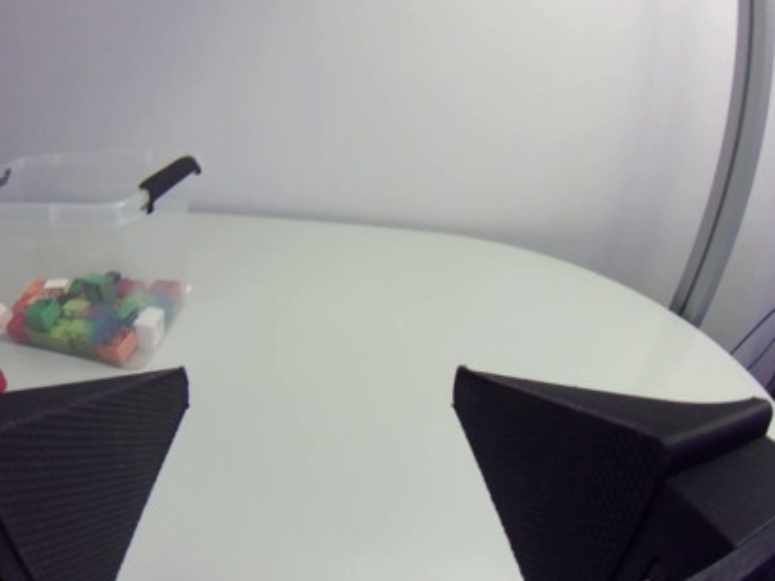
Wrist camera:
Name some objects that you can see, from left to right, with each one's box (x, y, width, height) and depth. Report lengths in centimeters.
- green cube: [25, 300, 37, 32]; 36.8 cm
- green cube: [77, 274, 40, 28]; 33.6 cm
- green cube: [117, 292, 32, 31]; 35.5 cm
- white cube: [134, 307, 30, 44]; 39.4 cm
- red cube: [147, 279, 36, 27]; 44.5 cm

